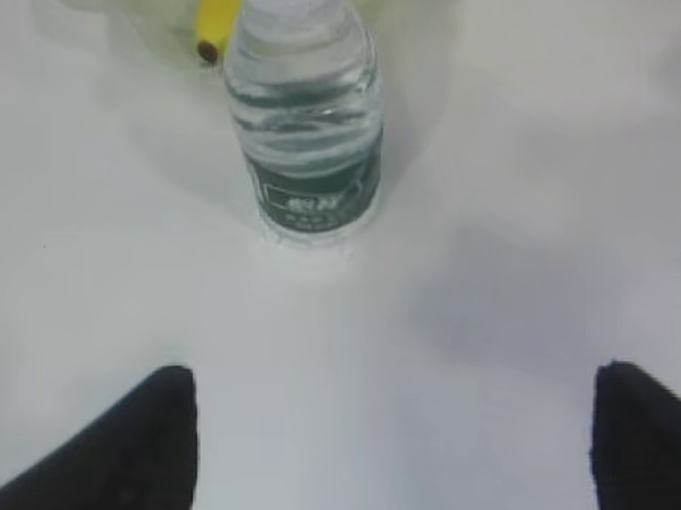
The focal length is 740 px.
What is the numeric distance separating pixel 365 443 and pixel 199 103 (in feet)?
0.664

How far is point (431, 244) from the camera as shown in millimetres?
369

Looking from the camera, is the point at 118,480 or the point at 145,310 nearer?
the point at 118,480

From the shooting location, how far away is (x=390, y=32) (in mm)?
423

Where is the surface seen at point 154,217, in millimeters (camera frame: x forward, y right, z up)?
(379, -93, 19)

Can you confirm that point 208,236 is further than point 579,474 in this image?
Yes

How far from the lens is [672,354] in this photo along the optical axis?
1.124 feet

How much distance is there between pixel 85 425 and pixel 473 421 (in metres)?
0.172

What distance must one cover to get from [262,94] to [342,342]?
13.6cm

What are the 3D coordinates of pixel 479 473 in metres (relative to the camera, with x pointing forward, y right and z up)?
(0.324, 0.061, -0.095)

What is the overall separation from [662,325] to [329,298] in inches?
6.28

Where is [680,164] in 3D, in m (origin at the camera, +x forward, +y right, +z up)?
(0.383, 0.180, 0.048)

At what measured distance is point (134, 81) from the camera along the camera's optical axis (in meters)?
0.412

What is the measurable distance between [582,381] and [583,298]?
0.041 meters

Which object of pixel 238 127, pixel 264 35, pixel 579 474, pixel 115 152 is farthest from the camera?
pixel 115 152

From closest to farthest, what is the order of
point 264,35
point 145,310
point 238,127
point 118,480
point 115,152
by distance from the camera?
1. point 118,480
2. point 264,35
3. point 238,127
4. point 145,310
5. point 115,152

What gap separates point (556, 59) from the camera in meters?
0.413

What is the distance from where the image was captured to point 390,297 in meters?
0.358

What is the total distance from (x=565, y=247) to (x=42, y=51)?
0.305m

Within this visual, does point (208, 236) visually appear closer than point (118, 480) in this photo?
No

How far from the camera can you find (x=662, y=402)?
10.0cm

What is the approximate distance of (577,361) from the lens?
342 mm

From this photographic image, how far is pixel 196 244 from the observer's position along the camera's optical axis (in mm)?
372
